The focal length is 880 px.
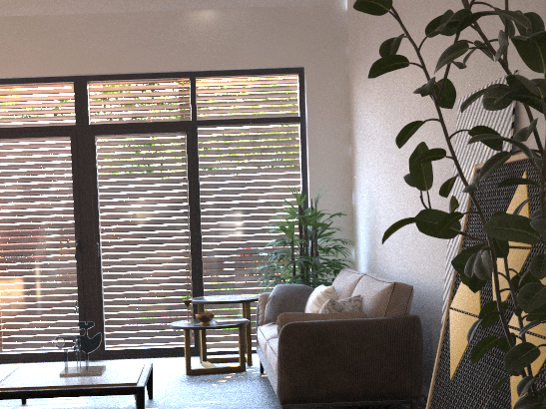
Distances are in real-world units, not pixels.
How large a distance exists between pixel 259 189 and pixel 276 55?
1.35 meters

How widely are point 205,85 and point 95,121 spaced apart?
46.7 inches

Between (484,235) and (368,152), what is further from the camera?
(368,152)

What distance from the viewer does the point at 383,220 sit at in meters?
7.62

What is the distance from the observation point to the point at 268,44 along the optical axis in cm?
906

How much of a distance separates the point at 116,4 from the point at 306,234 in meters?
2.78

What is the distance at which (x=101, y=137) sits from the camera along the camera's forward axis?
9077 mm

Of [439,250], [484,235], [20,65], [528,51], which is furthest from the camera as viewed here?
[20,65]

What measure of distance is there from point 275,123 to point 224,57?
844 mm

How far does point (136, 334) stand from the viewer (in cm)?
905

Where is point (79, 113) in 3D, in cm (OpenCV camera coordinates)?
(-197, -93, 899)

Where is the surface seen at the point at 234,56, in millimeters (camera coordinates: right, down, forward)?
(-399, -1481, 9035)

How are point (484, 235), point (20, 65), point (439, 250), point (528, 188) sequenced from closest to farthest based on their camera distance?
1. point (528, 188)
2. point (484, 235)
3. point (439, 250)
4. point (20, 65)

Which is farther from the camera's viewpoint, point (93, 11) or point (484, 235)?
point (93, 11)

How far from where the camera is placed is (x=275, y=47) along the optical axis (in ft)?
29.8

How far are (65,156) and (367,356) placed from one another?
4.59 meters

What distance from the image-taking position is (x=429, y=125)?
6.08 metres

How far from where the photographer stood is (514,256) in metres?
4.03

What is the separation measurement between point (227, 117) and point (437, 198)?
3.72m

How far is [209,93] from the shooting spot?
9.18m

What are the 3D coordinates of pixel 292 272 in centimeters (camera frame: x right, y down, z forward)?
(19, 65, 840)

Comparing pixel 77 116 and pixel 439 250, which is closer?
pixel 439 250

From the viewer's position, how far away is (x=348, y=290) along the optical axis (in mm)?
6950
